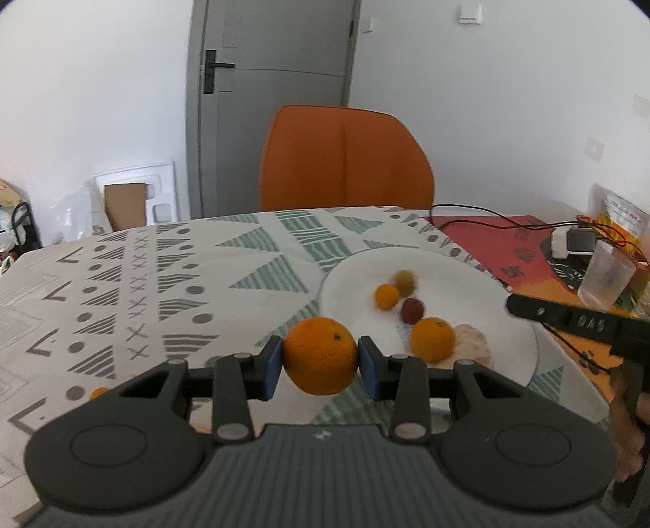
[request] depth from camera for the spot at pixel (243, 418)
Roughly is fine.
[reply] about 6 cm
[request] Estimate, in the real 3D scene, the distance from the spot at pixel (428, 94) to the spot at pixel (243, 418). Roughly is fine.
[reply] about 125 cm
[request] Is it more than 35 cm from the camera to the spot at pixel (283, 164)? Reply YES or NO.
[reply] YES
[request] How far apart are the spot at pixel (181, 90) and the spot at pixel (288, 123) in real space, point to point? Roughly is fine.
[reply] about 98 cm
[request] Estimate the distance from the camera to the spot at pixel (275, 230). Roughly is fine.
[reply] about 41 cm
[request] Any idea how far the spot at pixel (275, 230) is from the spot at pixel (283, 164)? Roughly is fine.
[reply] about 27 cm
